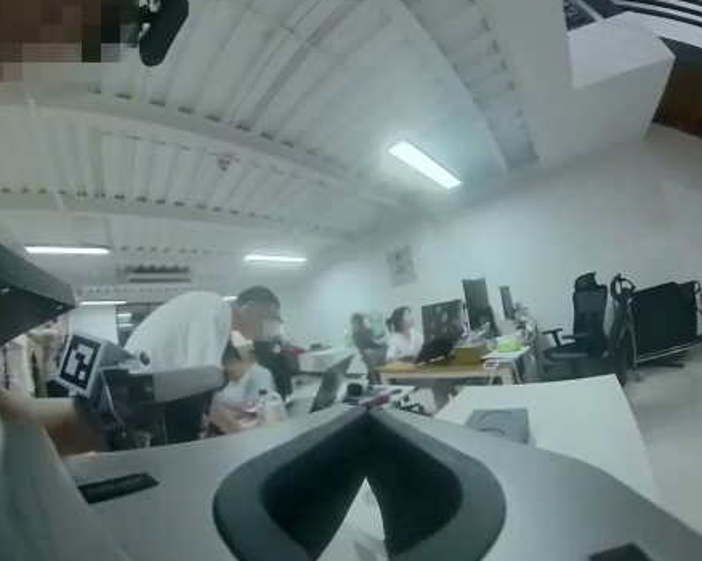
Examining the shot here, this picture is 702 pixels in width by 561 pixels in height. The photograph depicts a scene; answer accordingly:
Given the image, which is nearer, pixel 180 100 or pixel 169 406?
pixel 169 406

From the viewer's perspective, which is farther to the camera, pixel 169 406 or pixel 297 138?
pixel 297 138

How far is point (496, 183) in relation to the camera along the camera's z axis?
3.336 metres

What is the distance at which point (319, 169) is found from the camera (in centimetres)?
285.7

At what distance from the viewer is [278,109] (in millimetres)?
2045

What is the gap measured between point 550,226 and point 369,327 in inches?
116.55

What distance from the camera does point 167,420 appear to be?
23.1cm

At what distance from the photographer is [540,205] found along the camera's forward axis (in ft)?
9.456

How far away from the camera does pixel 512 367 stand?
1.292m

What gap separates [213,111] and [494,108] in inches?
118.77

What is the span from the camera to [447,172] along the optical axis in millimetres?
2613

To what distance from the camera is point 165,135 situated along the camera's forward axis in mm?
1750

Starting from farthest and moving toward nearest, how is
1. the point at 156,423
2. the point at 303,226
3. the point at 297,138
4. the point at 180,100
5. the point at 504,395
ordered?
the point at 303,226
the point at 297,138
the point at 180,100
the point at 504,395
the point at 156,423

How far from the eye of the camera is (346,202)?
417.3cm

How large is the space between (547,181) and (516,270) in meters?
1.428

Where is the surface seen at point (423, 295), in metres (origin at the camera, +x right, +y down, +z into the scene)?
(1.284, 0.270, 4.130)

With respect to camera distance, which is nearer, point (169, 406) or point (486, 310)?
point (169, 406)

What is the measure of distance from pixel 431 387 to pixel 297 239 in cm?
424.0

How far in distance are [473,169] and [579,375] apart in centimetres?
337.0

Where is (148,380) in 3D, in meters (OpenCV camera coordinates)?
(-0.236, 0.115, 0.223)

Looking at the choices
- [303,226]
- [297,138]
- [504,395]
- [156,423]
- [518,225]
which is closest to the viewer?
[156,423]

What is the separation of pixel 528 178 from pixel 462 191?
1.085 m

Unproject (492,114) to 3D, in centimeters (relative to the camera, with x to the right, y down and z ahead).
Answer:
(168.8, -201.5, 230.0)
